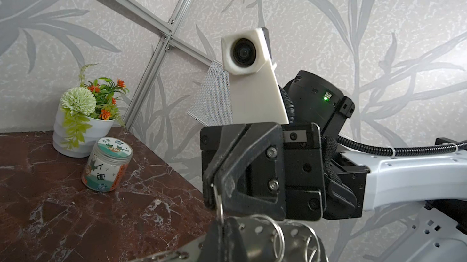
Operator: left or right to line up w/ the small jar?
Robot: left
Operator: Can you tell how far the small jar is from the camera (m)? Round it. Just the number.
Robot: 0.47
